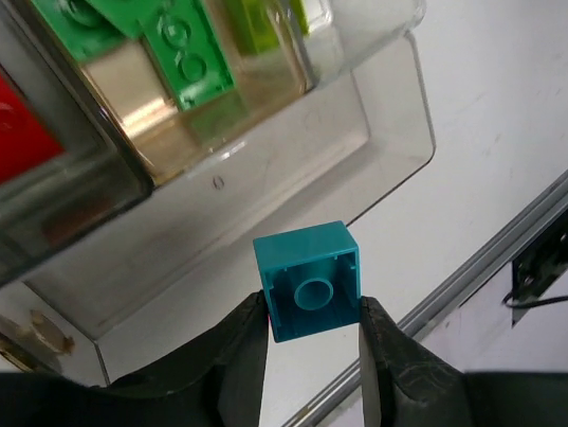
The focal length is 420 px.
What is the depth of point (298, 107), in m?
0.256
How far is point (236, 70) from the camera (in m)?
0.217
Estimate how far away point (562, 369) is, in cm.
75.6
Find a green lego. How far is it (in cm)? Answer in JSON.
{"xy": [181, 36], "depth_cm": 19.5}
